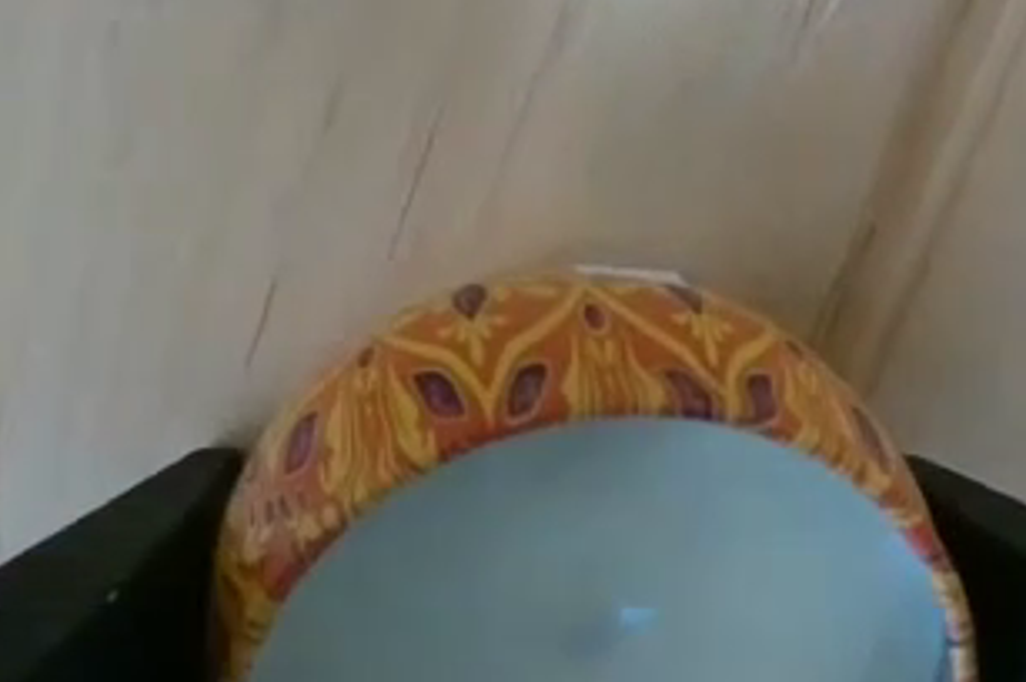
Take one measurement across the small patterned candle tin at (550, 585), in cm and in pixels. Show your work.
True size ≈ 5.4 cm
Endpoints: (215, 585), (960, 585)
Apparent size = 960 - 215 = 745 px
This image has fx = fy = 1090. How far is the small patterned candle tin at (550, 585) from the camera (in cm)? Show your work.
Depth = focal length · true size / apparent size = 1090 · 5.4 / 745 = 7.9 cm
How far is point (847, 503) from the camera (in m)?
0.076
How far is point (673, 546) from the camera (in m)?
0.080
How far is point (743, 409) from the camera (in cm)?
7.2
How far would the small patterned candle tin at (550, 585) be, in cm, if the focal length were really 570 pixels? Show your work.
Depth = focal length · true size / apparent size = 570 · 5.4 / 745 = 4.1 cm
